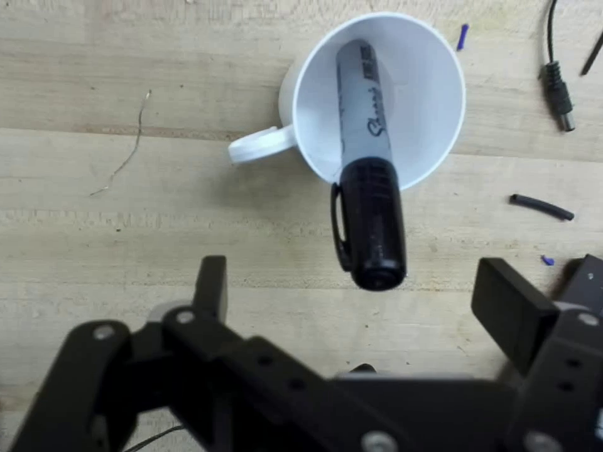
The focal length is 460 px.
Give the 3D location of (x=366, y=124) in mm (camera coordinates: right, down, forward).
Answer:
(27, -43, 198)

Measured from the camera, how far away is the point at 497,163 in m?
0.300

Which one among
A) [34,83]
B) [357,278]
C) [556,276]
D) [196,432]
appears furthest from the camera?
[556,276]

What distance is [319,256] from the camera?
299 mm

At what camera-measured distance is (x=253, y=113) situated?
0.265 metres

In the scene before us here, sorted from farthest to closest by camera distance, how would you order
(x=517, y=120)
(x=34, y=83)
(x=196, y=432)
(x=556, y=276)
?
(x=556, y=276)
(x=517, y=120)
(x=34, y=83)
(x=196, y=432)

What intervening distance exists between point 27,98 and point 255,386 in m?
0.233

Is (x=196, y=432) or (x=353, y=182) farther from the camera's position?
(x=353, y=182)

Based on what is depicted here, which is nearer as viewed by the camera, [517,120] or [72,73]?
[72,73]

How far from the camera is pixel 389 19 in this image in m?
0.186

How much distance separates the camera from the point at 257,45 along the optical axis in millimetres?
255

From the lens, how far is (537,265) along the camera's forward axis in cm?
32.8

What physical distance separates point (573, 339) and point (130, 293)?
0.244 meters

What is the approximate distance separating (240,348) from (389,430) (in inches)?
1.37

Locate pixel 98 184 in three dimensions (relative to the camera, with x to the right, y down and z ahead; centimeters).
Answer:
(-11.8, -2.4, 26.1)

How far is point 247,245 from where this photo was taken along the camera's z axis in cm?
28.8

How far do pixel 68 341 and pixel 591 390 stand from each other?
0.350 ft

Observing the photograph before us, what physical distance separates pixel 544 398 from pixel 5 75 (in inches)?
10.83

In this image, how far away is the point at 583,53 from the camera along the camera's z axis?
11.38 inches

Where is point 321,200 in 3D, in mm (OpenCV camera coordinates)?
(12, -16, 288)

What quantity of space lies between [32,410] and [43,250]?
214mm

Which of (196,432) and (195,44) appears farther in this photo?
(195,44)

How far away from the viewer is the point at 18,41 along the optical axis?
0.762ft
